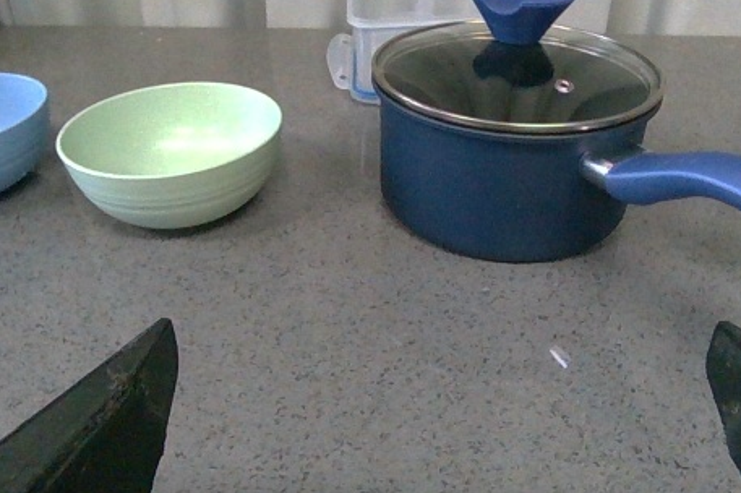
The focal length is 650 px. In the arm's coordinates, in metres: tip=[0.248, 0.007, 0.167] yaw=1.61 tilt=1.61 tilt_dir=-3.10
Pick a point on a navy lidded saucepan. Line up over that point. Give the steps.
Navy lidded saucepan: at (514, 137)
Going straight down, the gripper lands: below the image
Error right in the image ≈ 0.058 m
Error up in the image ≈ 0.218 m
Image right, in the arm's axes = (cos(yaw), sin(yaw)) = (cos(1.61), sin(1.61)) = (-0.039, 0.999)
Image up, in the arm's axes = (-sin(yaw), cos(yaw)) = (-0.999, -0.039)
Move = error right · image right + error up · image up = 0.058 · (-0.039, 0.999) + 0.218 · (-0.999, -0.039) = (-0.220, 0.049) m
New position = tip + move = (0.248, 0.007) + (-0.220, 0.049) = (0.028, 0.056) m
Length of the move = √((-0.220)² + 0.049²) = 0.225 m
Lined up already (within 0.02 m)? 0.225 ≥ 0.02, so no
